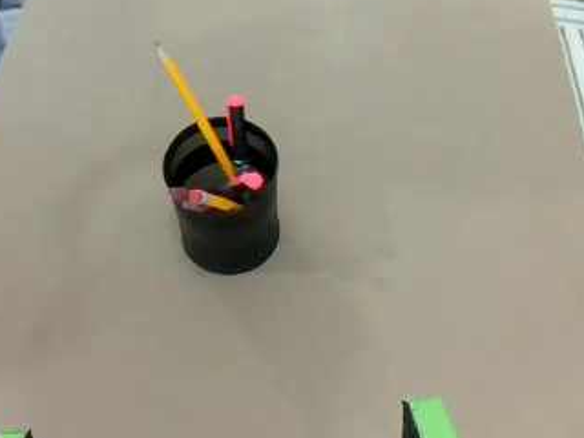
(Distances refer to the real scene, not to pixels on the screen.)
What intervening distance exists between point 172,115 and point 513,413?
0.397 meters

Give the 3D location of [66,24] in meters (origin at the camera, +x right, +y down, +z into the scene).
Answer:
(-0.242, -0.216, 0.674)

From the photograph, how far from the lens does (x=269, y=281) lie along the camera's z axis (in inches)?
20.74

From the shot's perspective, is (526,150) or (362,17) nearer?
(526,150)

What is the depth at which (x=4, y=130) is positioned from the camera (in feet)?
1.975

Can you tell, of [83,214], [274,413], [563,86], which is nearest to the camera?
[274,413]

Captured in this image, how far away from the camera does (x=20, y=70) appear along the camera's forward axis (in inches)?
25.26

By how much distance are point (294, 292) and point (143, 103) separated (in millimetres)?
243

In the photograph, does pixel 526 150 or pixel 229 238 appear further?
pixel 526 150

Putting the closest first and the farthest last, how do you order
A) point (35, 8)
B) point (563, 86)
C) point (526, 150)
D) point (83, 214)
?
1. point (83, 214)
2. point (526, 150)
3. point (563, 86)
4. point (35, 8)

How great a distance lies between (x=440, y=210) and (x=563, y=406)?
0.634ft

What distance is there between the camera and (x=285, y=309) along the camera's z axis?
0.515m

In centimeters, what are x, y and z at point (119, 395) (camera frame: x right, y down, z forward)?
(-12.9, 13.4, 47.8)

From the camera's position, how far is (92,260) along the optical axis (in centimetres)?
53.4

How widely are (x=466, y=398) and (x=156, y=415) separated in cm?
23.5

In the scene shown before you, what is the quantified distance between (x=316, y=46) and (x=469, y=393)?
36.8cm

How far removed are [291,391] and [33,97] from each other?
38.7 centimetres

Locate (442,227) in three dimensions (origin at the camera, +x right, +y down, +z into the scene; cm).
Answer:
(12.8, 0.6, 55.4)

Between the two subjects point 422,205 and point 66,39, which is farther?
point 66,39

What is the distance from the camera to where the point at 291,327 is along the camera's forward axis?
1.668ft

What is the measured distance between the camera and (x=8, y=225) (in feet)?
1.800

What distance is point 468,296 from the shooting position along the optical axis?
20.57 inches

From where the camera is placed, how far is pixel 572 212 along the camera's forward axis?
0.563 meters
